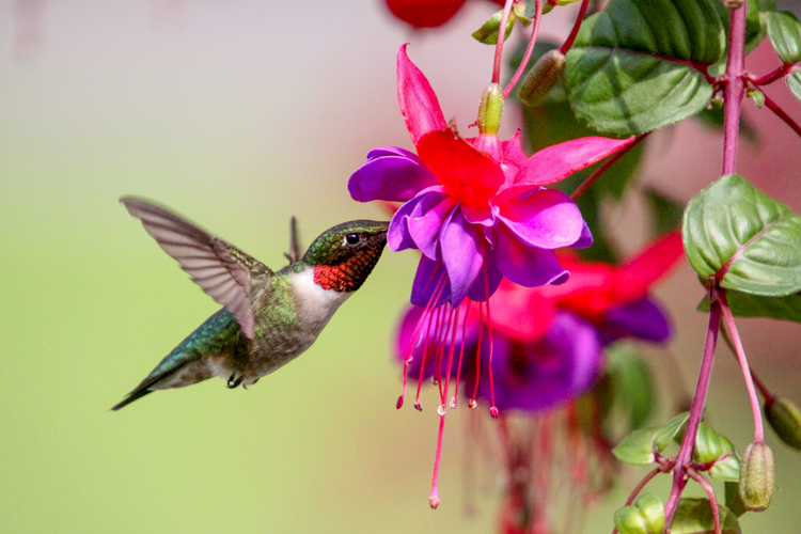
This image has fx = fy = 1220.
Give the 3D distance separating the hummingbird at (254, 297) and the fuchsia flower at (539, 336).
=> Around 8.7 cm.
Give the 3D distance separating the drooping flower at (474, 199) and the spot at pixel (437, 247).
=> Around 1.3 cm.
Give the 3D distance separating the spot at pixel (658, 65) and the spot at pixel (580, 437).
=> Around 15.7 cm.
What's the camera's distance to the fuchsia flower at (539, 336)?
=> Around 35.7 cm.
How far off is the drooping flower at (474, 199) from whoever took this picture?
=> Around 25.8 cm.
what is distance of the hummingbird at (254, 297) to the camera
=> Around 32.6 cm.
